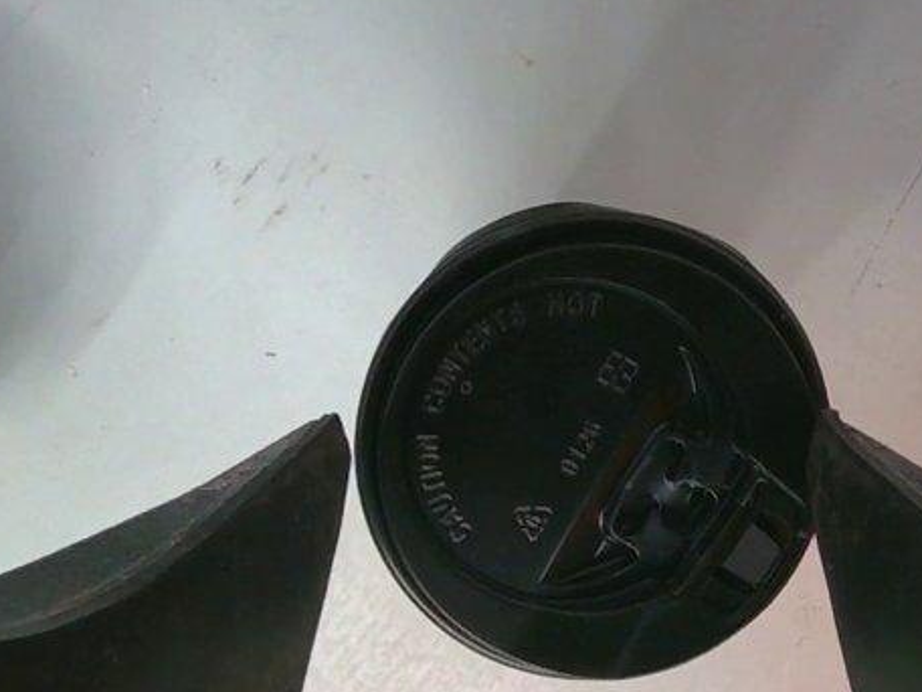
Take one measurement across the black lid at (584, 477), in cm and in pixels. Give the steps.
Real size ≈ 8.6 cm
Edge pixels: (559, 677), (619, 211)
Apparent size = sqrt((619 - 559)^2 + (677 - 211)^2) = 470 px
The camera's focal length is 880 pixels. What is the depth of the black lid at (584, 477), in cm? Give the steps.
Depth = focal length * real size / apparent size = 880 * 8.6 / 470 = 16.1 cm
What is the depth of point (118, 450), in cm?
27.0
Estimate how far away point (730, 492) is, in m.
0.158
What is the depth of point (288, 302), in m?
0.266
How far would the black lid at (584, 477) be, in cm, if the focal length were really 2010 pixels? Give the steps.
Depth = focal length * real size / apparent size = 2010 * 8.6 / 470 = 36.8 cm
